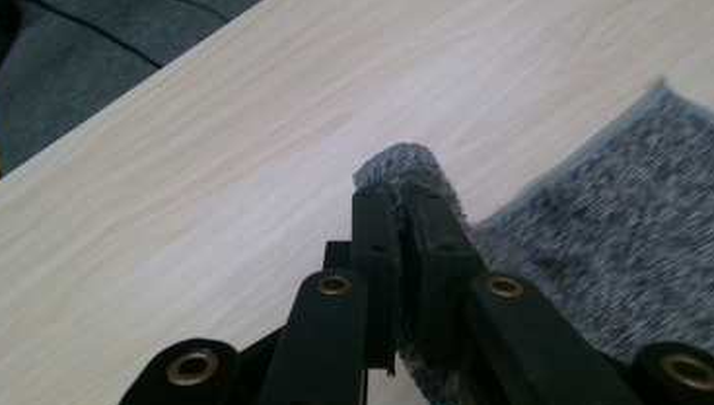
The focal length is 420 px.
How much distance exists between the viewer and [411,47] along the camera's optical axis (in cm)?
26.1

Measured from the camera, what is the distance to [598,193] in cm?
21.6

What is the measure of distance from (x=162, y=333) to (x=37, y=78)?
1.265 meters

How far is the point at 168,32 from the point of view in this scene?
3.667ft

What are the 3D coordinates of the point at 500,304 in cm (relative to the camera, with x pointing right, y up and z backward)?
(2.3, -1.6, -6.8)

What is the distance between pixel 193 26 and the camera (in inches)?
43.60

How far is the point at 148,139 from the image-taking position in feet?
0.909

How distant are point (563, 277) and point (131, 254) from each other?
244mm

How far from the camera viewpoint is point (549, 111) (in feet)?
0.765

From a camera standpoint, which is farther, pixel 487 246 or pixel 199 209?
pixel 199 209

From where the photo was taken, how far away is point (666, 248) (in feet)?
0.667

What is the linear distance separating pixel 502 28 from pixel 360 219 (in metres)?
0.213

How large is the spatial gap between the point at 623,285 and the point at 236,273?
200 mm

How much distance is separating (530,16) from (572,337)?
0.803 feet

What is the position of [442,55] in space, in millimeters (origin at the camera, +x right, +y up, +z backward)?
(52, 90, -255)

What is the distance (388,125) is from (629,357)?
168 millimetres

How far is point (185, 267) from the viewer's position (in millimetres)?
246

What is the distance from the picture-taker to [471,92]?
245mm

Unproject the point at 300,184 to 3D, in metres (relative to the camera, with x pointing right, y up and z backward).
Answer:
(-0.033, 0.011, -0.248)

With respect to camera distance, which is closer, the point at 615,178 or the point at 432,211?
the point at 432,211

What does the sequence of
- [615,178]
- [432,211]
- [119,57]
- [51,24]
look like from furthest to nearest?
1. [51,24]
2. [119,57]
3. [615,178]
4. [432,211]

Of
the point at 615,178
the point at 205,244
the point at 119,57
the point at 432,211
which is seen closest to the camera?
the point at 432,211

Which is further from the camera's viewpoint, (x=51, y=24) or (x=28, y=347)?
(x=51, y=24)
